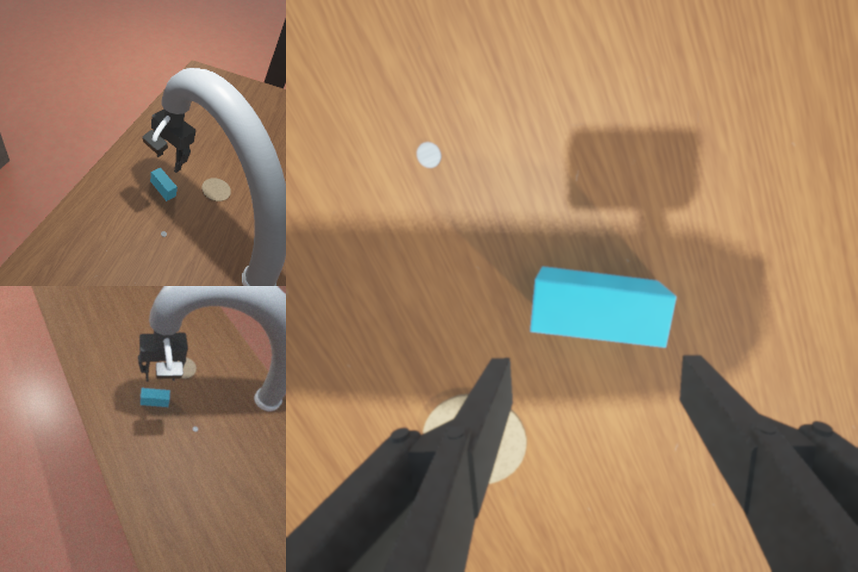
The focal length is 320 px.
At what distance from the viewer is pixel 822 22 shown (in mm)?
229

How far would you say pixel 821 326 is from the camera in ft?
0.926

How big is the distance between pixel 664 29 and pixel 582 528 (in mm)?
450

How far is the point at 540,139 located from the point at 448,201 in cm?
8.8

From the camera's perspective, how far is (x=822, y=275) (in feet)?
0.892

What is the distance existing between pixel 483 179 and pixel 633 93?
0.431 ft

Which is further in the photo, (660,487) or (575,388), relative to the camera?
(660,487)

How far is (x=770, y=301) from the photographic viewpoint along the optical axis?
0.277 m

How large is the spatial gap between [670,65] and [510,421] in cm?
32.1

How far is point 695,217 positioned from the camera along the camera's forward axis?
10.28 inches

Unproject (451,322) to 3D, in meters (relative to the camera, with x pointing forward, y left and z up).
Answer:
(0.283, 0.105, -0.032)

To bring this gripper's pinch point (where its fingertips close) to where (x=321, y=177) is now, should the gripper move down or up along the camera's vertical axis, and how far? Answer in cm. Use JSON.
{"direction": "up", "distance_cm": 12.7}

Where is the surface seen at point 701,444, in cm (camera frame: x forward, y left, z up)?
(31.1, -12.4, -15.2)

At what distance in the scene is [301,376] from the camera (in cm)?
29.6

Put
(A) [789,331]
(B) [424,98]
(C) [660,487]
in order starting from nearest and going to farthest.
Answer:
(B) [424,98]
(A) [789,331]
(C) [660,487]

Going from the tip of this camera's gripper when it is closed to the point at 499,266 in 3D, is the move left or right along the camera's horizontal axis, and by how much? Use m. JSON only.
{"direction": "left", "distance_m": 0.072}

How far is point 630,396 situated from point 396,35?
0.342m

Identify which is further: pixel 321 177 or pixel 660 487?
pixel 660 487

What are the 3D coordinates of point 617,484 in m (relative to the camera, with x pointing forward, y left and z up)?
(0.322, -0.045, -0.198)

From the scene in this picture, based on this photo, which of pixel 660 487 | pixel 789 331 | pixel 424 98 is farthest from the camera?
pixel 660 487

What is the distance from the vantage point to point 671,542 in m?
0.339

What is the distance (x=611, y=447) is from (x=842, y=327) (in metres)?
0.233

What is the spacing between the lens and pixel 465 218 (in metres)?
0.262

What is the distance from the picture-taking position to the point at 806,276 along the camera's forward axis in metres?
0.272

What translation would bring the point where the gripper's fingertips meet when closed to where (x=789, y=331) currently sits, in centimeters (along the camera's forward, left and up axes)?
(14.4, -18.0, 0.1)

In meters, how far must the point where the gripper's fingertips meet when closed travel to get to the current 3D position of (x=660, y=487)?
0.256

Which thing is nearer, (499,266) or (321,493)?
(499,266)
